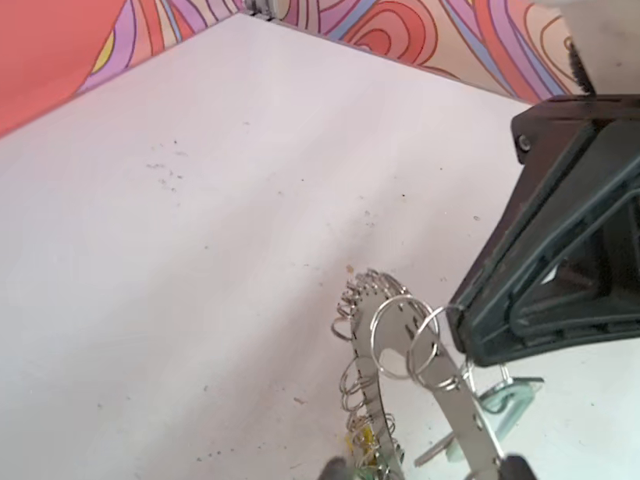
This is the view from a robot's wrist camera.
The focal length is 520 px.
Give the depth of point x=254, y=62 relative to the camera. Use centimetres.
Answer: Maybe 68.2 cm.
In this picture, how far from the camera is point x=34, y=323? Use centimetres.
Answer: Estimated at 42.9 cm.
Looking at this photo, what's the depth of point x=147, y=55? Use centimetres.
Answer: Maybe 73.2 cm.
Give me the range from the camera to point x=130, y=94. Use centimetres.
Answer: Maybe 64.2 cm.
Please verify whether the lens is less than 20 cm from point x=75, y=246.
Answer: No
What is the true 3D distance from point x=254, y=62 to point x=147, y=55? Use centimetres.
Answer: Somewhere around 15.1 cm.
